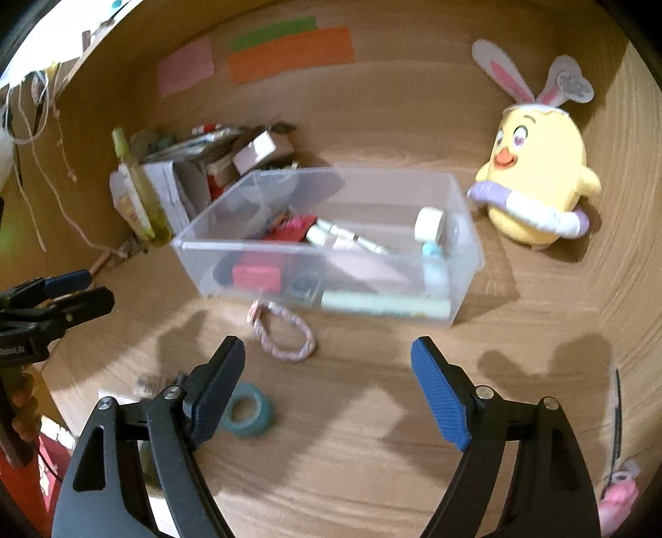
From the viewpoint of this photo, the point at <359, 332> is 20.6 centimetres away.
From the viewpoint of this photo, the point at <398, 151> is 34.9 centimetres away.
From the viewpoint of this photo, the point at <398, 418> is 14.8 centimetres away.
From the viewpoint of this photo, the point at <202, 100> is 35.2 centimetres away.
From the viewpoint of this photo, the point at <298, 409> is 16.3 centimetres away.
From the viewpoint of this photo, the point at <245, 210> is 30.9 centimetres away.
